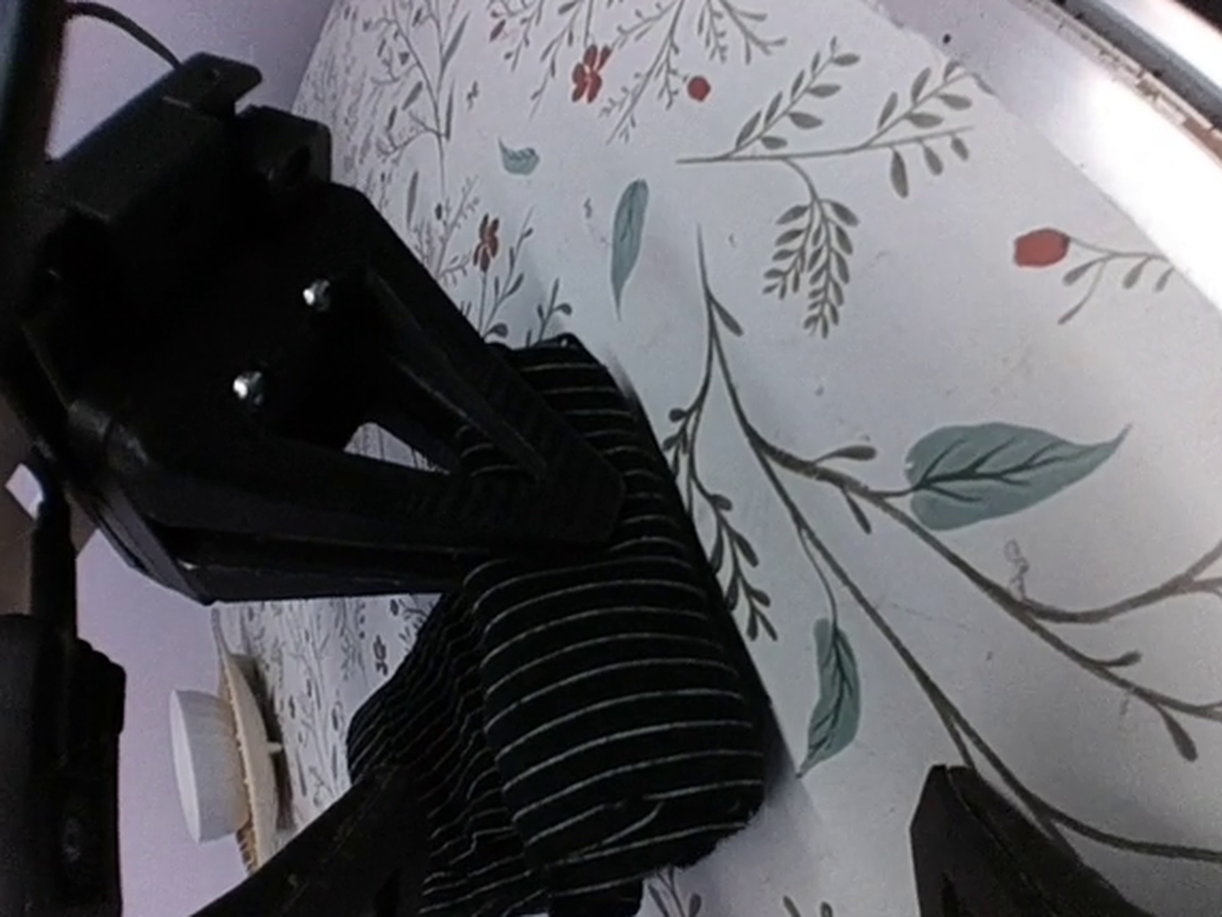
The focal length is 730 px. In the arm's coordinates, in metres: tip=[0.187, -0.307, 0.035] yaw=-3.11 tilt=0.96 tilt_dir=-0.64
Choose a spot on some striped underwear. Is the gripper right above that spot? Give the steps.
Striped underwear: pixel (572, 711)
Going straight down, the gripper lands at: (725, 791)
Error right in the image: about -0.019 m
Error up in the image: about 0.012 m
Image right, in the arm's axes = (cos(yaw), sin(yaw)) = (cos(-3.11), sin(-3.11)) = (-1.000, -0.032)
Image up, in the arm's axes = (-sin(yaw), cos(yaw)) = (0.032, -1.000)
Move = error right * image right + error up * image up = -0.019 * (-1.000, -0.032) + 0.012 * (0.032, -1.000) = (0.019, -0.011) m
New position = tip + move = (0.187, -0.307) + (0.019, -0.011) = (0.206, -0.318) m
Length of the move = sqrt(0.019^2 + (-0.011)^2) = 0.022 m
Lined up (within 0.02 m)? 0.022 >= 0.02, so no
